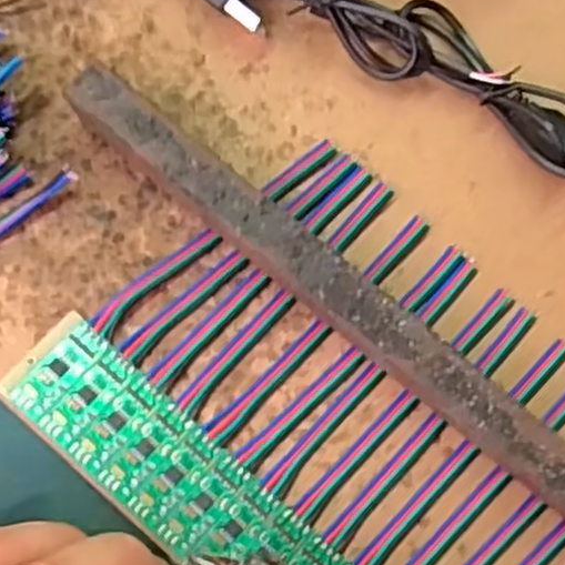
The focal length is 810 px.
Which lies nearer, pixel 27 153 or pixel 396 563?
pixel 396 563

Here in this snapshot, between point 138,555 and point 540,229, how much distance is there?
0.16 metres

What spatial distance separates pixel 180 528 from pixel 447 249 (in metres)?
0.12

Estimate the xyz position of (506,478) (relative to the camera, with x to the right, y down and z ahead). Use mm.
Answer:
(69, 60, 239)

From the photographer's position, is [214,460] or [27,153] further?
[27,153]

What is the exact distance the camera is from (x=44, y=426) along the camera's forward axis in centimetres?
24.7

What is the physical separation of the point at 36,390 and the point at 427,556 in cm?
12.9

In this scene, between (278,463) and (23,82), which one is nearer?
(278,463)

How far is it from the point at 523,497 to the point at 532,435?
0.03 m

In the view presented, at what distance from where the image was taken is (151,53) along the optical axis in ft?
0.91

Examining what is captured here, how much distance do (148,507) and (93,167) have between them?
0.359 ft

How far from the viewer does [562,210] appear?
26.2cm

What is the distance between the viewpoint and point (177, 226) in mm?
263

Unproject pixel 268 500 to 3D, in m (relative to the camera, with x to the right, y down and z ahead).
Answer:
(-0.004, 0.066, 0.241)

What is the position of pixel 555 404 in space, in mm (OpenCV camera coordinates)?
(86, 38, 245)

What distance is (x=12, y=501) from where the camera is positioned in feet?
0.82

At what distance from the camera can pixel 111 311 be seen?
25.6 centimetres

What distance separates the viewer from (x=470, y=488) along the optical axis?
0.789ft

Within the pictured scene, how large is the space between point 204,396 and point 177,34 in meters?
0.12

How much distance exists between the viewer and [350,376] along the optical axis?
0.819 ft

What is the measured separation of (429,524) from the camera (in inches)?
9.42
